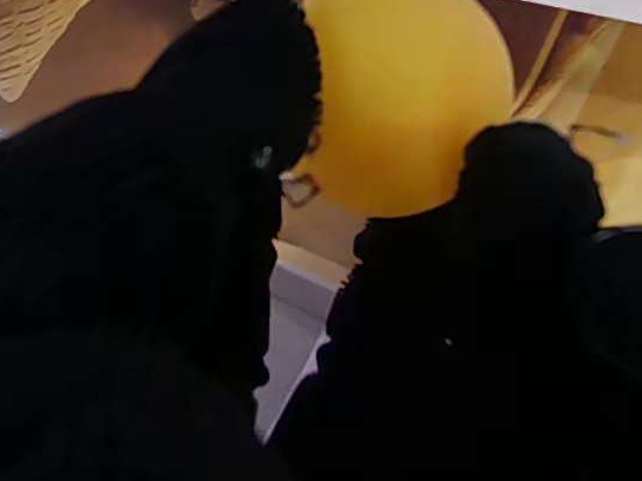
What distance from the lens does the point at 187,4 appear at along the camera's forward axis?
0.625 meters

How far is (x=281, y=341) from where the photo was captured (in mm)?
467

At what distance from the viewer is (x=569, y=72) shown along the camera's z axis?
45.0cm

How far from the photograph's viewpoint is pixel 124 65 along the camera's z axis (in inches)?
24.92
